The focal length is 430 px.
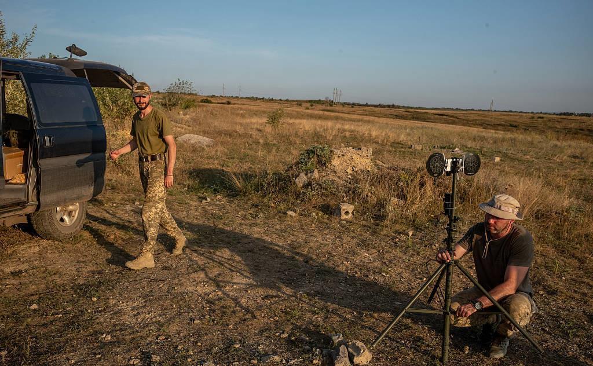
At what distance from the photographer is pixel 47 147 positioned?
461cm

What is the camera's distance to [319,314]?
4.08 meters

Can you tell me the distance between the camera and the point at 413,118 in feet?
232

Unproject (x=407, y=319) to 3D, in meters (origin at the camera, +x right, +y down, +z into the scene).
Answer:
(1.06, 1.31, 4.07)

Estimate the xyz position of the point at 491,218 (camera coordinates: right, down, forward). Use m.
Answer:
(1.63, 0.30, 3.57)

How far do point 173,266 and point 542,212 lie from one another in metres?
6.57

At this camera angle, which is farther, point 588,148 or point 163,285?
point 588,148

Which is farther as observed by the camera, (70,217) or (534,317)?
(70,217)

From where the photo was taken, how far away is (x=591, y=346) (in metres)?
3.76

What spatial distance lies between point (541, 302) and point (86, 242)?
18.3 ft

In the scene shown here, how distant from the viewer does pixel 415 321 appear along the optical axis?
404 cm

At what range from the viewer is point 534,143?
2298 centimetres

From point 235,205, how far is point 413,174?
3.71 m

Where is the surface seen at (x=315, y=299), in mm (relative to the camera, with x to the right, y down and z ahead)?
(196, 1207, 4434)

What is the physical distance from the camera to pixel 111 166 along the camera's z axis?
33.7 feet

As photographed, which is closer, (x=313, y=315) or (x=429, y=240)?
(x=313, y=315)

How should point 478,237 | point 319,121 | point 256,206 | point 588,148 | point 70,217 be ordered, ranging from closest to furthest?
point 478,237, point 70,217, point 256,206, point 588,148, point 319,121

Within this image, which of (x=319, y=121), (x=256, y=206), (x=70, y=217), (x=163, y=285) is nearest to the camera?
(x=163, y=285)

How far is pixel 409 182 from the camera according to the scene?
8.34m

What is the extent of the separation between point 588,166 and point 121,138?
1645 centimetres

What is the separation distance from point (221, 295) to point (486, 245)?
261 cm

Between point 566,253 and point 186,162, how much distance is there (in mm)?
9412

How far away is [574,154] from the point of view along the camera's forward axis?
1859 centimetres
